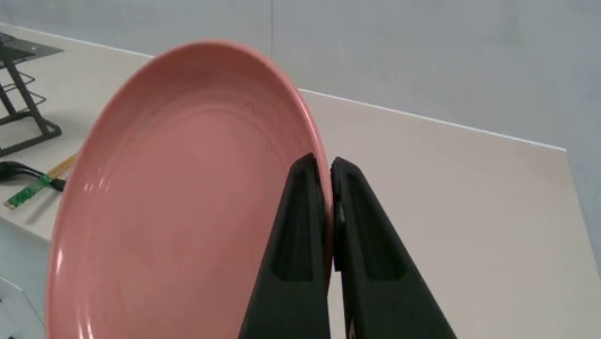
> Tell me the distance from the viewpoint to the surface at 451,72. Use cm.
Somewhere near 69.4 cm.
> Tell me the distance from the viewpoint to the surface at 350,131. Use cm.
Somewhere near 66.7 cm.
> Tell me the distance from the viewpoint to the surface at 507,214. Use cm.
Somewhere near 50.5 cm.
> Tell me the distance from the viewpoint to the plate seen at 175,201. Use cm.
Somewhere near 17.1 cm.
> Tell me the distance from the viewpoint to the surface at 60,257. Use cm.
Somewhere near 18.3 cm.
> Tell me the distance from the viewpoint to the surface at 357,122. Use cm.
Somewhere near 69.6 cm.
